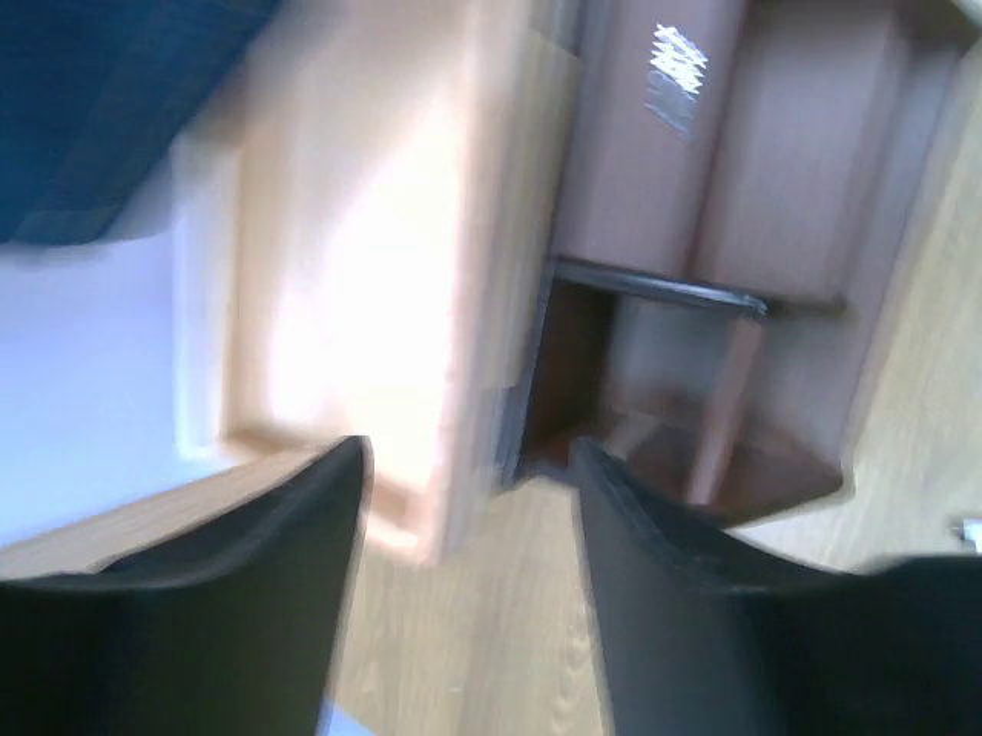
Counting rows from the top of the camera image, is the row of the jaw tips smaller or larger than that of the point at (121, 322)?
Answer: larger
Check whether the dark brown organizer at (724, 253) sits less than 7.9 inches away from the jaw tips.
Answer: yes
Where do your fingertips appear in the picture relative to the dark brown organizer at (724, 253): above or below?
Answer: below
